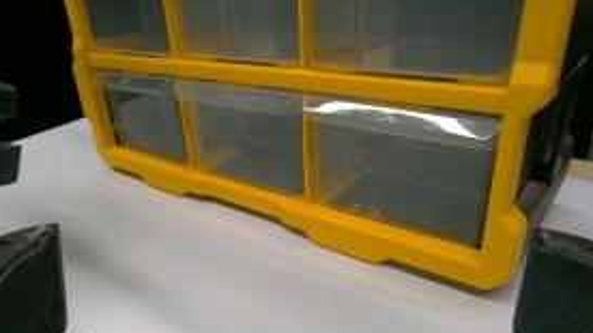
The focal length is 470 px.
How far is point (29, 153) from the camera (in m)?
0.576
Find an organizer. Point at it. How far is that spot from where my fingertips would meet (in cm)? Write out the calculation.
Where the fingertips would meet: at (279, 231), depth ≈ 11.2 cm
Organizer: at (387, 237), depth ≈ 29.0 cm
Forward = object depth − fingertip depth = 29.0 − 11.2 = 17.8 cm
Right of the fingertips ≈ 8.1 cm
Down from the fingertips ≈ 1.4 cm
Total distance = √(forward² + right² + down²) = √(17.8² + 8.1² + 1.4²) = 19.6 cm
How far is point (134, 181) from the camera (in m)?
0.466
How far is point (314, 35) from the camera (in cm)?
28.0
